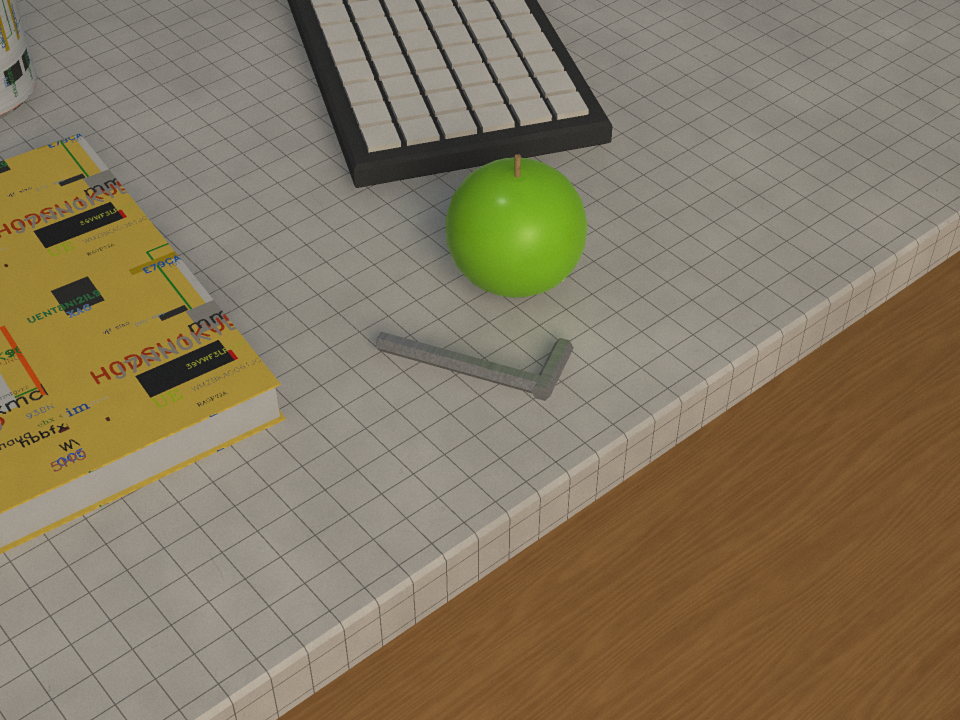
The distance between the camera and pixel [565, 53] comes out to seventy-two centimetres.
From where the picture was taken, the hex key at [481, 366] is about fifty-seven centimetres away.
The vector from the hex key at [481, 366] to pixel [516, 65] has a length of twenty-one centimetres.
Measured from the camera, pixel [71, 30] is seventy-six centimetres away.
Relative to the camera, pixel [855, 703] sits at a depth of one hundred thirty-eight centimetres.
Between pixel [88, 241] and pixel [565, 53], the distance is twenty-seven centimetres.
The depth of pixel [88, 241] is sixty-one centimetres.
